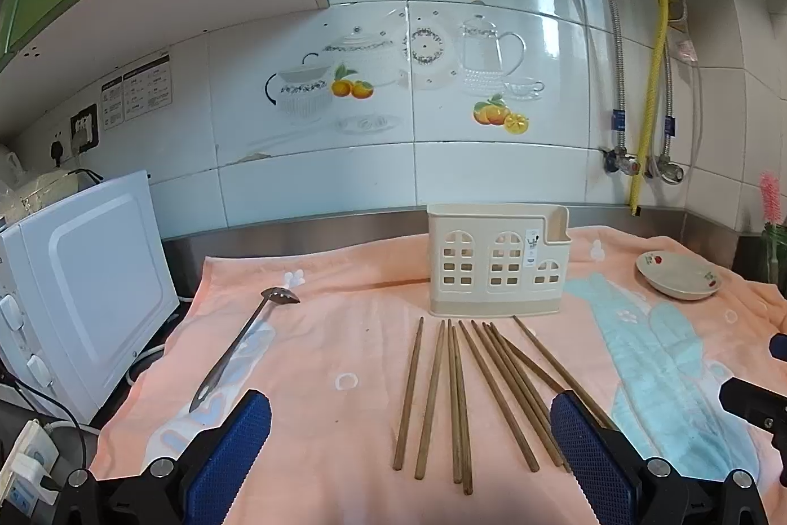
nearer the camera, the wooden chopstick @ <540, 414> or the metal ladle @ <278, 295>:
wooden chopstick
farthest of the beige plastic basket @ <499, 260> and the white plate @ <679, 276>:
white plate
